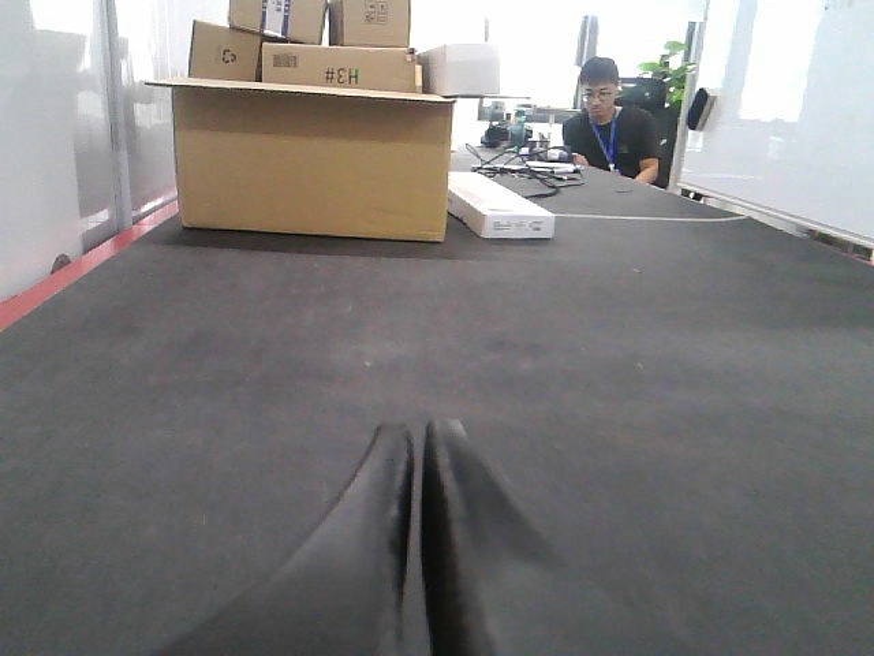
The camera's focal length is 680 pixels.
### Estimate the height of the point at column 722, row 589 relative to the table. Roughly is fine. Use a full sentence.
Relative to the table, the height of the point at column 722, row 589 is 0 centimeters.

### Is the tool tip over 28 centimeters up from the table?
no

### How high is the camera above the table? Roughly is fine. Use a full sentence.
The camera is 26 centimeters above the table.

